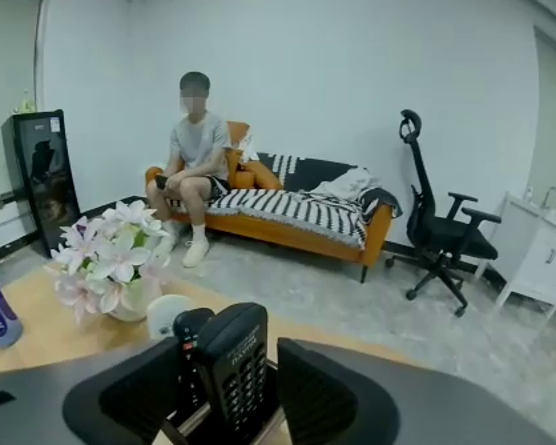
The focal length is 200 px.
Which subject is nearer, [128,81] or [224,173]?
[224,173]

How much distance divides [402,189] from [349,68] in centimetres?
100.9

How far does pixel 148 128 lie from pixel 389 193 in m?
2.324

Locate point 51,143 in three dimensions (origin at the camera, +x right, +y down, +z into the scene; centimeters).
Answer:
(-144.5, -59.4, 76.1)

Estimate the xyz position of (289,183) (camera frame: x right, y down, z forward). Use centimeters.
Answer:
(9.6, -31.7, 166.0)

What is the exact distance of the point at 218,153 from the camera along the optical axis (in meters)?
1.221

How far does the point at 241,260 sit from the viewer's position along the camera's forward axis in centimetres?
130.9

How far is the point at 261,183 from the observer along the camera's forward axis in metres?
1.577

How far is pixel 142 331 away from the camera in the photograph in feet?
0.838

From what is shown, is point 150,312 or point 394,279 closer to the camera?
point 150,312

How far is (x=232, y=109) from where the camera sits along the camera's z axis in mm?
1671

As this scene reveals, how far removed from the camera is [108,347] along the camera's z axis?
0.205 meters

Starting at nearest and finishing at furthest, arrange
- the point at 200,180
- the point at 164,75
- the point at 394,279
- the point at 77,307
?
the point at 77,307
the point at 200,180
the point at 394,279
the point at 164,75

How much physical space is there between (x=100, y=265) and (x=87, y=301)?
5.4 centimetres

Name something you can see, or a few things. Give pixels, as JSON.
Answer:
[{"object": "remote control", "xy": [236, 369]}]

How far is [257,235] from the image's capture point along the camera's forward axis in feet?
4.158

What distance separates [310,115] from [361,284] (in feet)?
4.260

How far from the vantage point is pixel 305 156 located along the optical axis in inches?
66.70
